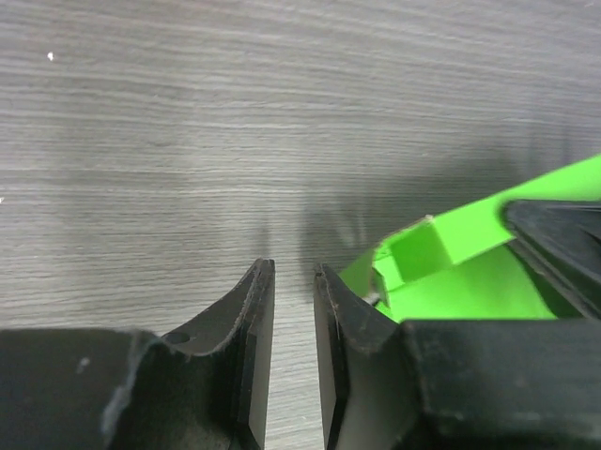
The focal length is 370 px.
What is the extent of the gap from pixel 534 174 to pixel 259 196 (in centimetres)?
21.7

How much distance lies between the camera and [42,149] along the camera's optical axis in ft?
0.571

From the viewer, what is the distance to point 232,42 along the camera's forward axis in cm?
20.1

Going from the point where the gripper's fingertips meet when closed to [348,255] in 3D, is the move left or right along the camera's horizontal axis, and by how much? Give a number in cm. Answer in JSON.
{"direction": "right", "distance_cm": 3.3}

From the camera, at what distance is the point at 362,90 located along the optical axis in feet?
0.751

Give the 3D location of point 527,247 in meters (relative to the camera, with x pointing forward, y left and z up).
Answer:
(0.171, -0.106, -0.010)

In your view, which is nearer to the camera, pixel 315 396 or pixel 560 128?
pixel 315 396

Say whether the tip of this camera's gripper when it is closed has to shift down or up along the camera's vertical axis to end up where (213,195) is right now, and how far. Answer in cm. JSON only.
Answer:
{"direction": "up", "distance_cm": 3.6}

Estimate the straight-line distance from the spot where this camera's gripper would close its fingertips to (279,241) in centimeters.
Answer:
6.8

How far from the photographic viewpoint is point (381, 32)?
0.231 m

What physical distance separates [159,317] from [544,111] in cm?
30.9

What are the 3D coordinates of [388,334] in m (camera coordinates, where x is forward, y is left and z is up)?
(0.077, -0.018, -0.023)

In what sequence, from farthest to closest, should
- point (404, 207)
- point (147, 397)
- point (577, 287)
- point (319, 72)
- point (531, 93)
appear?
point (531, 93)
point (404, 207)
point (319, 72)
point (577, 287)
point (147, 397)

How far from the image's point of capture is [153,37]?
0.615ft

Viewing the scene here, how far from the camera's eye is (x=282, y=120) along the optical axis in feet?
0.698

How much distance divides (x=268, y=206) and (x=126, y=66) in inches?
4.02

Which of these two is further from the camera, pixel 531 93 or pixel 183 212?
pixel 531 93

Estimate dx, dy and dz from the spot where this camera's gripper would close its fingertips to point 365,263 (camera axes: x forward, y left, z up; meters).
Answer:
(0.034, -0.035, 0.000)

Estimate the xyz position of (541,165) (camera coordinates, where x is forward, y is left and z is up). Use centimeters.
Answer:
(28.3, -18.6, 4.8)

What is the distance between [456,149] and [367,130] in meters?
0.071

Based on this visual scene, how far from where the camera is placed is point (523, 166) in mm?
277

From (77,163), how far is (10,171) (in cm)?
2.8

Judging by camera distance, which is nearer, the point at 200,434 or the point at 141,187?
the point at 200,434

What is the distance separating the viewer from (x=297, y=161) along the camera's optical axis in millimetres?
217

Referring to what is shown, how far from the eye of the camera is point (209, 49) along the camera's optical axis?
7.76 inches

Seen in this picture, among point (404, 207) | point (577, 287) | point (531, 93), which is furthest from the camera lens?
point (531, 93)
